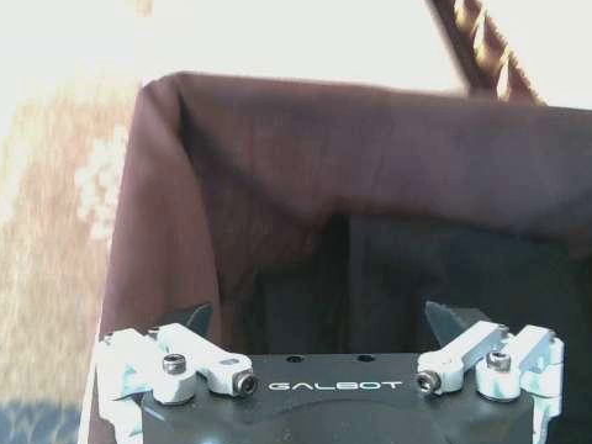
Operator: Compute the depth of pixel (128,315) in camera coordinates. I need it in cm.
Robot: ~20.0 centimetres.
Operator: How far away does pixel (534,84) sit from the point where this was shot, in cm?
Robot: ~55.7 centimetres.
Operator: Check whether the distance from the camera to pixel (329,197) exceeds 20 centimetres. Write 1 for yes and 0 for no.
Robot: 1
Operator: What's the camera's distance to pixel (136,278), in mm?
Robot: ~207 millimetres.
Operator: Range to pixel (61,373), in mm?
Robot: ~621 millimetres.
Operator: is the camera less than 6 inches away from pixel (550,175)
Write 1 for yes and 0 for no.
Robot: 0
